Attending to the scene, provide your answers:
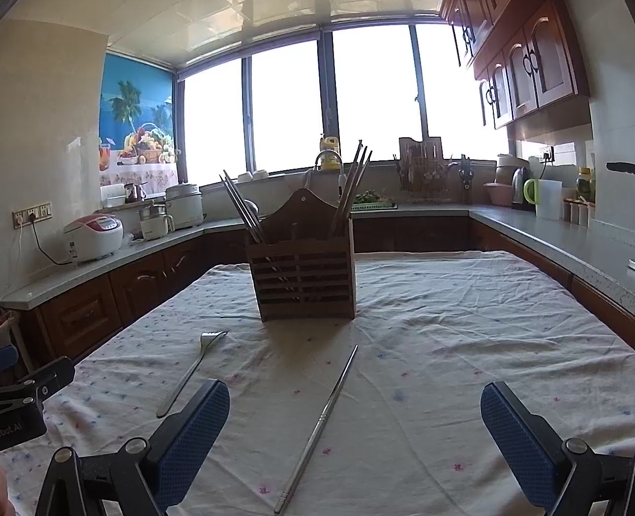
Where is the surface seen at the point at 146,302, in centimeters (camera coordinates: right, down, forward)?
(-78.6, 17.6, 121.6)

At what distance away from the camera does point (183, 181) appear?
2433mm

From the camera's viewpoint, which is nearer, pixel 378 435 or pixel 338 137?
pixel 378 435

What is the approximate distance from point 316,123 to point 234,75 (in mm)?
884

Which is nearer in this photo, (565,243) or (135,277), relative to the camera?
(565,243)

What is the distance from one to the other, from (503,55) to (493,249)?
1.079 metres

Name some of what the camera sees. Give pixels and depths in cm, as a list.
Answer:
- wooden holder (304, 276): 42.1 cm
- metal chopstick (320, 426): 21.8 cm

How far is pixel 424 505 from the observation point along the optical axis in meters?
0.129

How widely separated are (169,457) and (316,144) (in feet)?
7.475

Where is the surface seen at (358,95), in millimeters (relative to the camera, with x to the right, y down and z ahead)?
(266, -1201, 1987)

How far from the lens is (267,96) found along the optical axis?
216.4 cm

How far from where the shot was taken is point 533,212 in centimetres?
118.1

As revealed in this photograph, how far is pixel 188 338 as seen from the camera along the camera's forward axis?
1.336 ft

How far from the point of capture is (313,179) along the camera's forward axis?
198.4cm

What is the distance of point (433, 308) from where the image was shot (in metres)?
0.411

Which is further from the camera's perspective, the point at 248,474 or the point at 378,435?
the point at 378,435

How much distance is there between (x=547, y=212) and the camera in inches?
36.71

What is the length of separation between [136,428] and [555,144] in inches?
74.75
